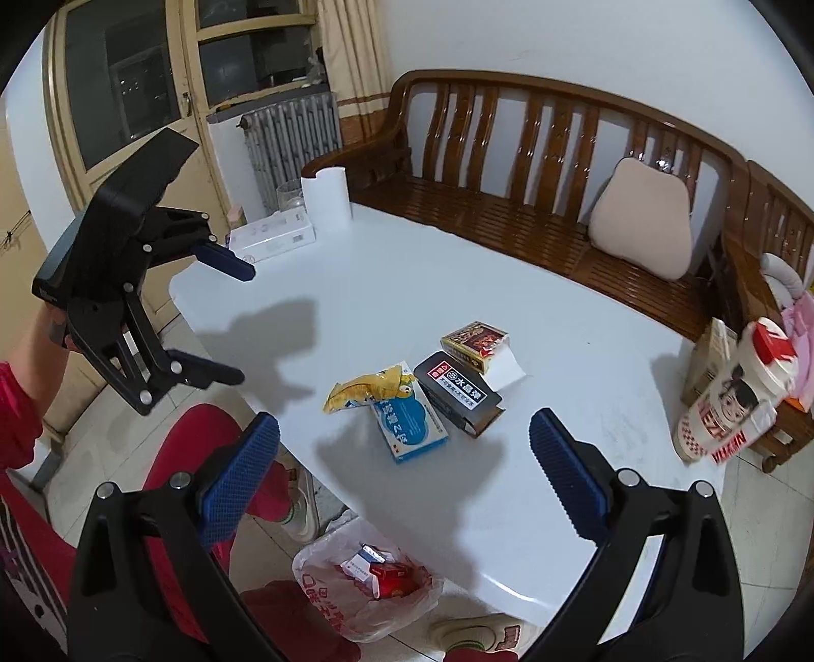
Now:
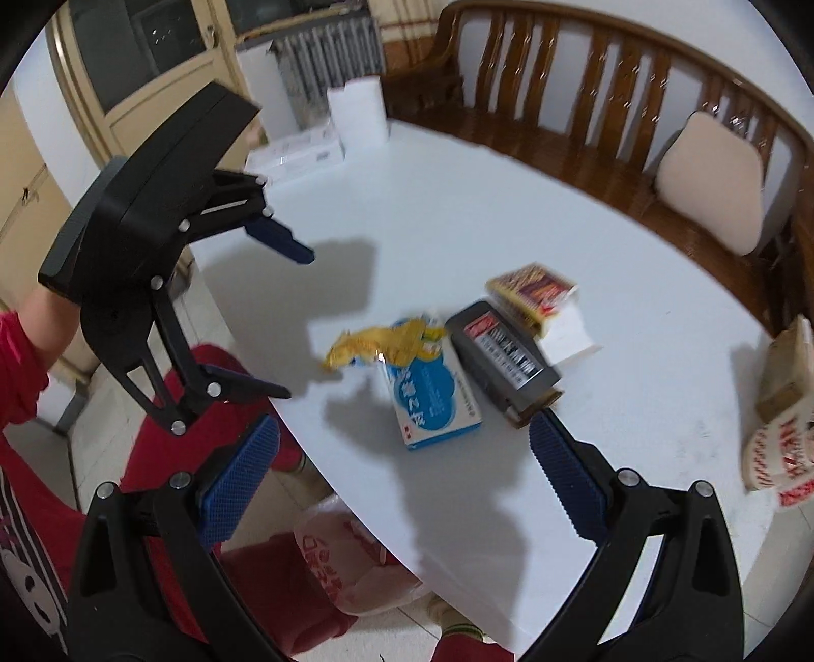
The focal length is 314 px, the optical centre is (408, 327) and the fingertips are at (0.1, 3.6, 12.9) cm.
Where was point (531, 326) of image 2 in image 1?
[476, 366]
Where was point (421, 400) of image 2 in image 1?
[402, 425]
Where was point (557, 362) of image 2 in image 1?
[497, 390]
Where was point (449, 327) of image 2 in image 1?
[417, 373]
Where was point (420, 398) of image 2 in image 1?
[402, 424]
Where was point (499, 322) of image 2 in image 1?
[453, 365]
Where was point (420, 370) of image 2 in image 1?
[399, 405]
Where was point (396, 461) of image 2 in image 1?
[388, 472]
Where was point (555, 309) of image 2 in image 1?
[493, 352]
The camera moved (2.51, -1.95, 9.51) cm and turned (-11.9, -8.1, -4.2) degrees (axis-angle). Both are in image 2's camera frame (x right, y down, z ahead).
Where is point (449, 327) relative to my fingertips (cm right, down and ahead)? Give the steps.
Match in image 1: (417, 373)
Lens distortion: small
With the camera's turn undone = (417, 373) rotated by (11.9, 8.1, 4.2) degrees = (461, 310)
Shift in y = 310 - 327 = -17 px
Pixels from centre = 310 - 327 = -17 px
Depth = (focal length * move down - pixels from centre * move ahead) / shift = (314 * (-1.95) - (-17) * 9.51) / (-17) = (-612.3 - (-161.67)) / (-17) = -450.63 / (-17) = 26.5 cm
Right of the camera = (x - centre x) * depth / focal length = (449 - 408) * 26.5 / 314 = 3.5 cm
Down from the camera = (y - centre y) * depth / focal length = (327 - 327) * 26.5 / 314 = 0.0 cm
Offset = (right, down, depth) - fingertips = (3.5, 0.0, 26.5) - (0.1, 3.6, 12.9) = (3.4, -3.6, 13.6) cm
Between the fingers? no
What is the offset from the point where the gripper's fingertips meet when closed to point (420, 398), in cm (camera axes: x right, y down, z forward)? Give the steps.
Match in image 1: (402, 424)
Lens distortion: too large to triangulate
Estimated depth: about 23.4 cm
Right of the camera: about 1.0 cm
Down from the camera: about 5.4 cm
Offset = (right, down, depth) - fingertips = (1.0, 5.4, 23.4) - (0.1, 3.6, 12.9) = (0.9, 1.8, 10.5) cm
Between the fingers? no
